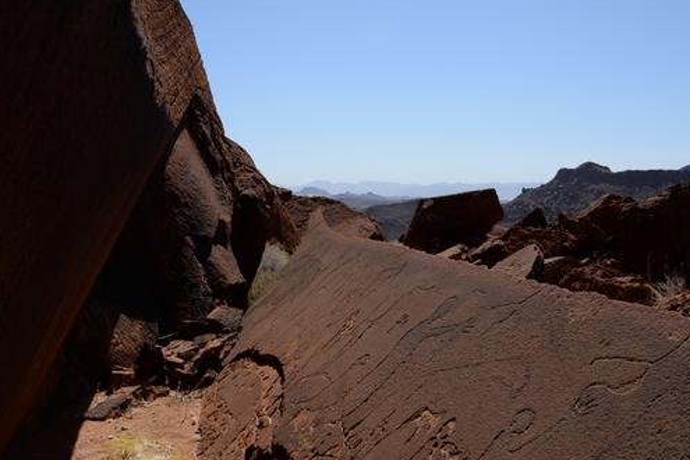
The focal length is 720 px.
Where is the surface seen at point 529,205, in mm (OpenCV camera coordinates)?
(12148, -1594, 47359)

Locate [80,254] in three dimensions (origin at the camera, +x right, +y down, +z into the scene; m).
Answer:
(-1.03, 0.10, 2.84)

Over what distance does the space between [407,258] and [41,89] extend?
271 centimetres

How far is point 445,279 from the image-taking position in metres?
3.41

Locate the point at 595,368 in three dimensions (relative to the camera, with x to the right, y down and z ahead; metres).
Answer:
(0.75, 0.41, 2.11)

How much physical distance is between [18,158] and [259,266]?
7.65 meters

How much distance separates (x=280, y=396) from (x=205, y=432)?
115 centimetres

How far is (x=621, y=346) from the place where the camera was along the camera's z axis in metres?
2.12

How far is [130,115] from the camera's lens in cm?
227

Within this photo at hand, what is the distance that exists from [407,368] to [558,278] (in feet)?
9.30

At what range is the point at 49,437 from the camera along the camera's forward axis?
5035 millimetres

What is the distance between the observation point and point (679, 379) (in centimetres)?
186

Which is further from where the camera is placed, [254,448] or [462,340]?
[254,448]

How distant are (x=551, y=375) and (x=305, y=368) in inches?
73.1

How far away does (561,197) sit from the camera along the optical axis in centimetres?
4929

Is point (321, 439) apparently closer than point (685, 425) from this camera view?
No

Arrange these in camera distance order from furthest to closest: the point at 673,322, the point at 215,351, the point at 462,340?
the point at 215,351, the point at 462,340, the point at 673,322

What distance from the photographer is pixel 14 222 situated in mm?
1750

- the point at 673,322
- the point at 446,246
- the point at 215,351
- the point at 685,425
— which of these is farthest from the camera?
the point at 446,246

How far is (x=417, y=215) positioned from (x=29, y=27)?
7.85 m

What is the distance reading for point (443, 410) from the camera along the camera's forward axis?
250 cm

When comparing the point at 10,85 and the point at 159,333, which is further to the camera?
the point at 159,333

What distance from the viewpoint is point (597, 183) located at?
55709 mm
